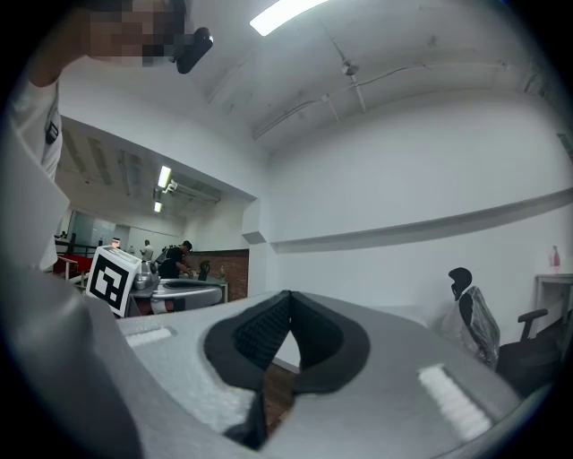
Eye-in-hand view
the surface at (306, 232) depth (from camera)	143 cm.
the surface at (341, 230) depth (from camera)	120 cm.
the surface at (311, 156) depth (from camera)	164 cm.
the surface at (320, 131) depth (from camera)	165 cm.
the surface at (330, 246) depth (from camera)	139 cm.
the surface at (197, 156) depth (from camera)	120 cm.
